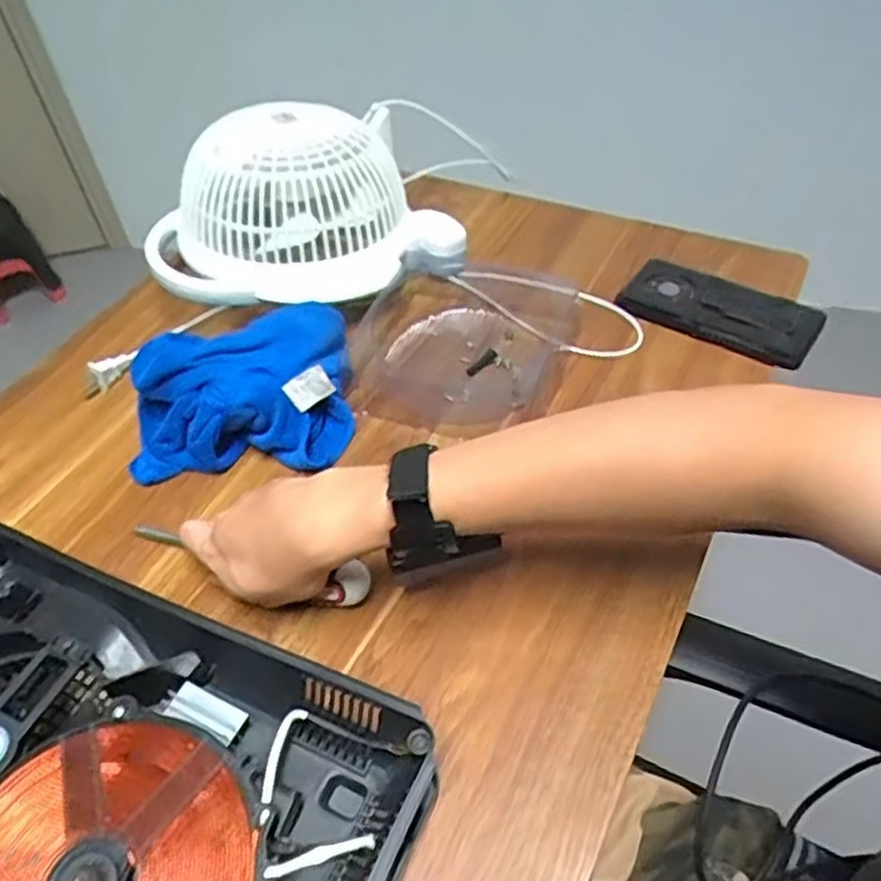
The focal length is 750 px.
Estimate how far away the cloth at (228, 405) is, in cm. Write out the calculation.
Edges: (129, 374), (350, 374)
Real span ≈ 17.6 cm
Span in the image = 350 - 129 = 221 px
Depth = focal length · real span / span in the image = 750 · 17.6 / 221 = 59.7 cm
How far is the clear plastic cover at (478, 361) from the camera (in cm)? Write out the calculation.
Edges: (348, 337), (574, 337)
Real span ≈ 19.7 cm
Span in the image = 574 - 348 = 226 px
Depth = focal length · real span / span in the image = 750 · 19.7 / 226 = 65.4 cm
